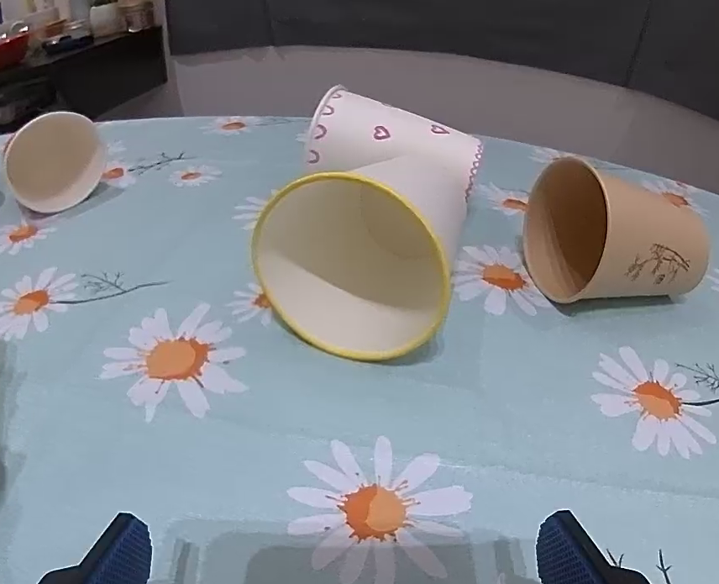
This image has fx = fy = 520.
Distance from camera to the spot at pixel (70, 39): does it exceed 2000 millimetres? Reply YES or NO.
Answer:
NO
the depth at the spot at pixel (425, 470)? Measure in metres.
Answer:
Estimated at 0.161 metres.
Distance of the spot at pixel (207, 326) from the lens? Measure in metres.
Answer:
0.218 metres from the camera.
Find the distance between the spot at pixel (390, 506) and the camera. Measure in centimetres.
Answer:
14.9 centimetres from the camera.
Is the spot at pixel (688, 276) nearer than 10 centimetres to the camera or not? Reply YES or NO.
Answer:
NO
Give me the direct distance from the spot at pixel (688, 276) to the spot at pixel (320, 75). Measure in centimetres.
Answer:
Roughly 87.4 centimetres.
